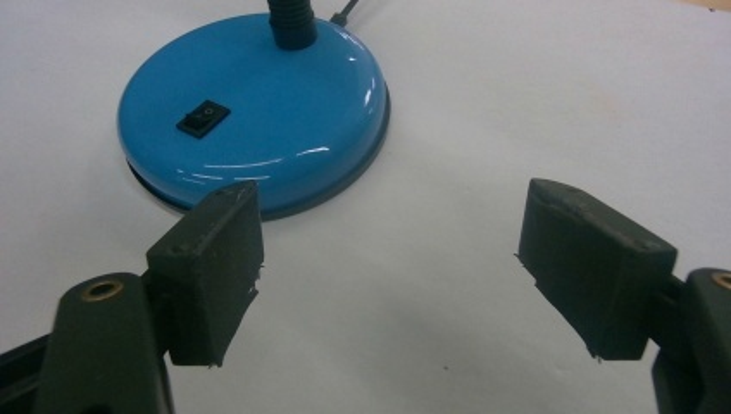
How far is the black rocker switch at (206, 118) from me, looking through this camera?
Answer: That's 17.4 centimetres.
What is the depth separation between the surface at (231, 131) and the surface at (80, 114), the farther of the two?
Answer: Close to 4.3 centimetres.
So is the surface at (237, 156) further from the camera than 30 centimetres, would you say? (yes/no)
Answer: No.
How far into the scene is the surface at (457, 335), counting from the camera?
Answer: The surface at (457, 335) sits about 14.2 centimetres away.
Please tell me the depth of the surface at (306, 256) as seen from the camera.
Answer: 16.3 centimetres.
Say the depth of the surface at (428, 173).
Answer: It's about 18.6 centimetres away.
